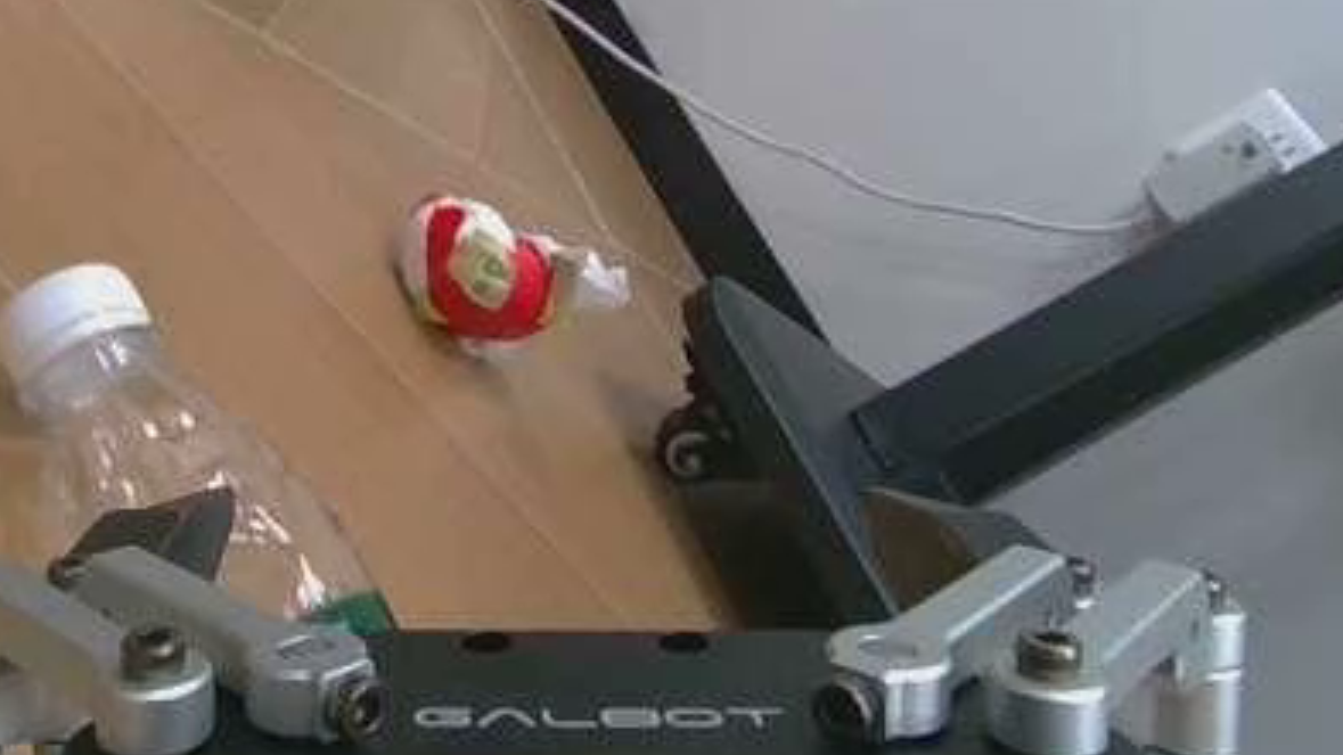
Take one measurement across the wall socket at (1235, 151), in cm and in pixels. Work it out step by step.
Physical size ≈ 12.1 cm
Endpoints: (1149, 195), (1305, 117)
Apparent size = √((1305 - 1149)² + (195 - 117)²) = 174 px
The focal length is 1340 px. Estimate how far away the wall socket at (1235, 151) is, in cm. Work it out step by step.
Distance = focal length · physical size / apparent size = 1340 · 12.1 / 174 = 93.2 cm
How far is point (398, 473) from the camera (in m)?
0.446
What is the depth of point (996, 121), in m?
1.040
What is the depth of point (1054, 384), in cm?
70.6
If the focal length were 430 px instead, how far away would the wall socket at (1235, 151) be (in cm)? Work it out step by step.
Distance = focal length · physical size / apparent size = 430 · 12.1 / 174 = 29.9 cm
